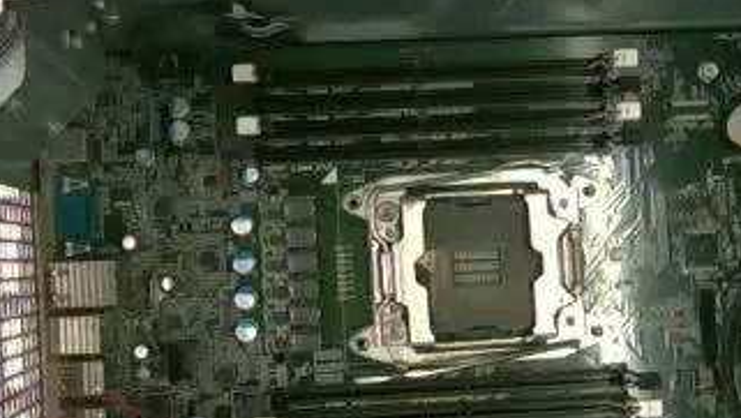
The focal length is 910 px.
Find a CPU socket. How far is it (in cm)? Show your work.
Position in the image: (476, 255)
Opposite edges: (373, 271), (581, 261)
Span in the image = sqrt((581 - 373)^2 + (271 - 261)^2) = 208 px
Real span: about 8.2 cm
Distance from the camera = focal length * real span / span in the image = 910 * 8.2 / 208 = 35.9 cm
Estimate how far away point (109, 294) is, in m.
0.33
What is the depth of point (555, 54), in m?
0.36
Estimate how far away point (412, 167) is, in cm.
36.0
